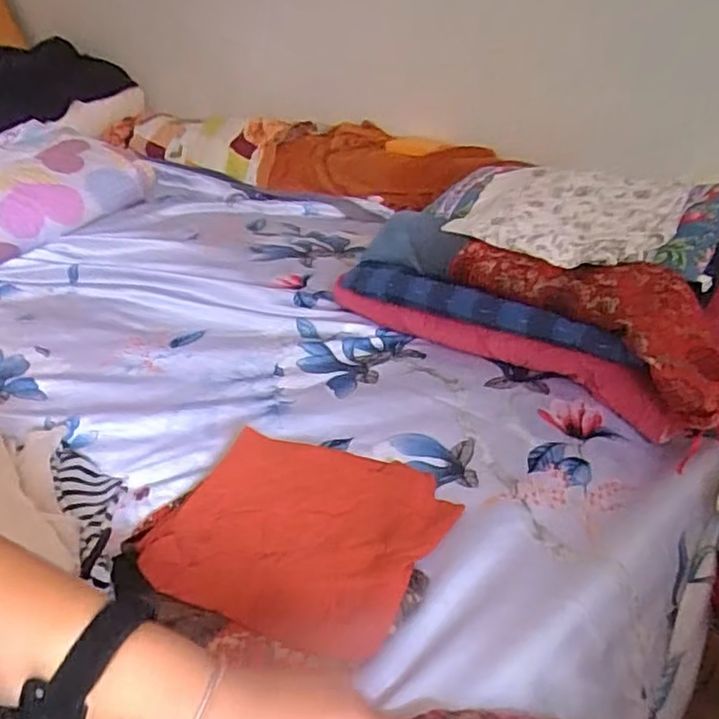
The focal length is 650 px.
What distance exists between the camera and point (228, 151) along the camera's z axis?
5.211ft

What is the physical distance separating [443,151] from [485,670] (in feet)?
3.387

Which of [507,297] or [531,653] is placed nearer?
[531,653]

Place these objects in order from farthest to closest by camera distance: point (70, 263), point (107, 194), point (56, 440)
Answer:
point (107, 194) → point (70, 263) → point (56, 440)

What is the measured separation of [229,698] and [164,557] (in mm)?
307

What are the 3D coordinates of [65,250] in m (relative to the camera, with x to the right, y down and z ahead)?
(-0.600, -0.222, 1.318)

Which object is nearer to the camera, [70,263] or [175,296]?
[175,296]

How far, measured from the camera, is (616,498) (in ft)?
2.127

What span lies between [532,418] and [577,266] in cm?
19.8

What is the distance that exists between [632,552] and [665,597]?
0.064 metres

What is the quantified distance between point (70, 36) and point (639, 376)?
1.952 meters

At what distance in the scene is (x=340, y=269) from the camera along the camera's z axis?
3.665ft

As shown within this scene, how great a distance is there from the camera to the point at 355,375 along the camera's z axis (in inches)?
33.95

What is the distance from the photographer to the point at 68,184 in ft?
4.609

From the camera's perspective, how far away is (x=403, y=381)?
82.8 centimetres

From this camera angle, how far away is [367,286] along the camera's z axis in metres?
0.965

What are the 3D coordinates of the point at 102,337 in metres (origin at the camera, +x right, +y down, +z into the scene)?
(-0.401, -0.034, 1.009)

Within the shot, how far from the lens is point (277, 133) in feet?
5.009

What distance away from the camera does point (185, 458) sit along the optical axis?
2.540 ft

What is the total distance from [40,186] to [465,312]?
1.022 m

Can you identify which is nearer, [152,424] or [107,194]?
[152,424]

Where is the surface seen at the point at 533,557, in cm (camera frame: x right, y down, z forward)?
(16.0, 18.2, 59.6)

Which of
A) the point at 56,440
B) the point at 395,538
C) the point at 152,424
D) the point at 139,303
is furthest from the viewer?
the point at 139,303
